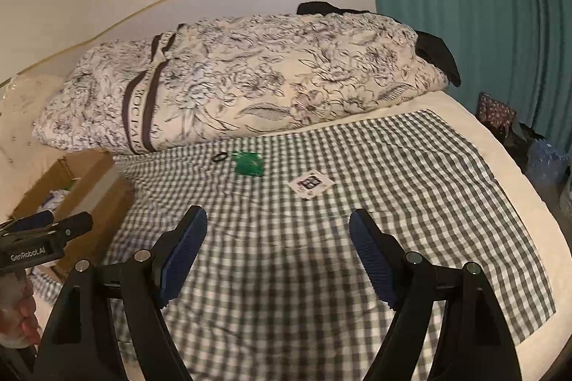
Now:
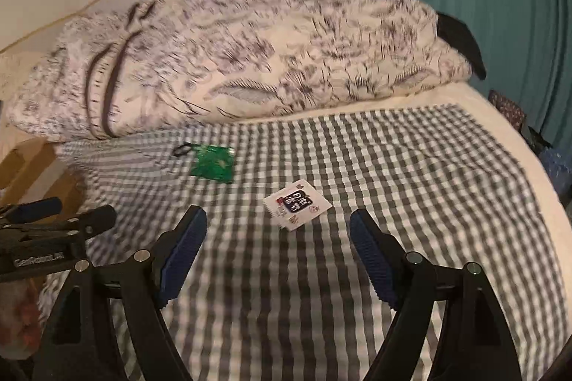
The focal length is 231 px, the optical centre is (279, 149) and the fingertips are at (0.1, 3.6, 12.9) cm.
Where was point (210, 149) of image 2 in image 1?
[243, 155]
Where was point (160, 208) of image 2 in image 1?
[209, 199]
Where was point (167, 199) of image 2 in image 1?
[215, 192]
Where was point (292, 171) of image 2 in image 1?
[306, 165]
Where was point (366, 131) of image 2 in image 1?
[357, 136]
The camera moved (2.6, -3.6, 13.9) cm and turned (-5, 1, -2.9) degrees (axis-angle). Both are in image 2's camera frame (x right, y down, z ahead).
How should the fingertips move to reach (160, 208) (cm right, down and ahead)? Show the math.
In image 1: (209, 199)
Lens distortion: too large to triangulate
Estimated depth ~ 29.4 cm
Right of the camera ~ -17.2 cm
Down from the camera ~ 8.6 cm
Offset = (right, down, depth) - fingertips = (-17.2, 8.6, 29.4) - (0.1, 3.6, 12.9) = (-17.3, 5.0, 16.5) cm
Between the fingers? no
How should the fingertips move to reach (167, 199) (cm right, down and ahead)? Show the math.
In image 1: (215, 192)
Lens distortion: too large to triangulate
Estimated depth ~ 30.6 cm
Right of the camera ~ -16.4 cm
Down from the camera ~ 7.5 cm
Offset = (right, down, depth) - fingertips = (-16.4, 7.5, 30.6) - (0.1, 3.6, 12.9) = (-16.5, 3.9, 17.7) cm
Between the fingers? no
